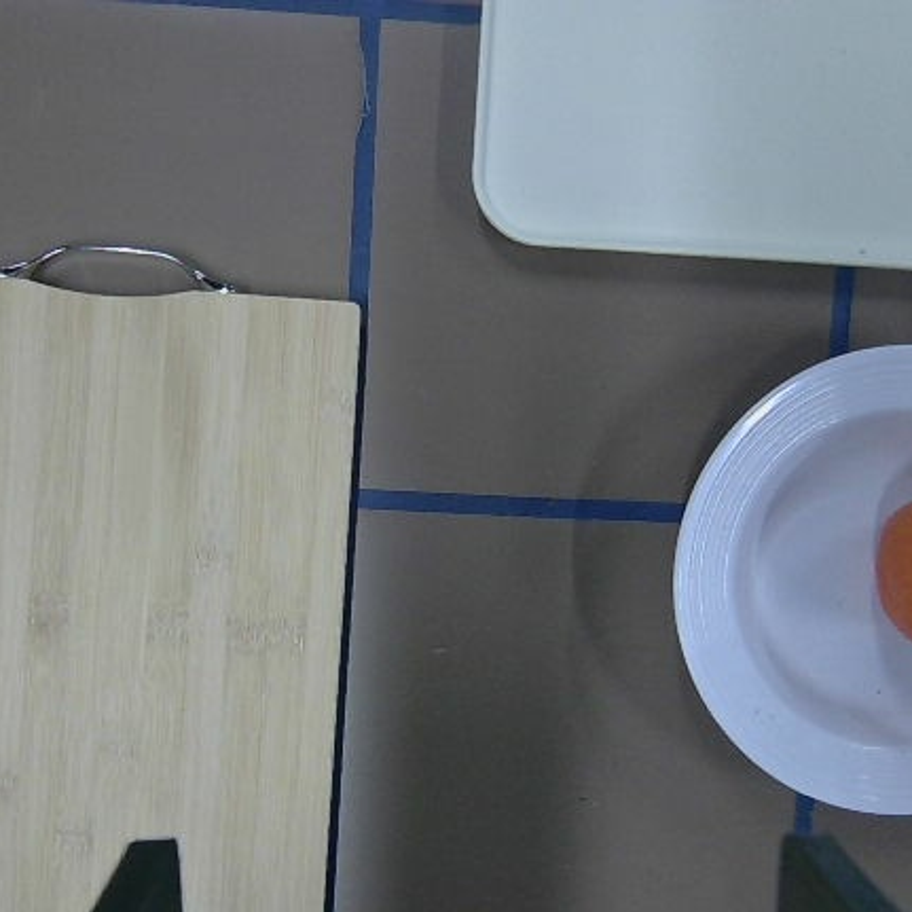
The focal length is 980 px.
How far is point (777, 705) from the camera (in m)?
0.468
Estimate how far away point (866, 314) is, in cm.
48.8
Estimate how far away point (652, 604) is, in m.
0.492
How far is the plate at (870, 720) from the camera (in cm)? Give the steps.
Real size ≈ 21.8 cm
Opposite edges: (870, 350), (870, 811)
Apparent size = 811 - 350 = 461 px
Depth = focal length · real size / apparent size = 980 · 21.8 / 461 = 46.3 cm
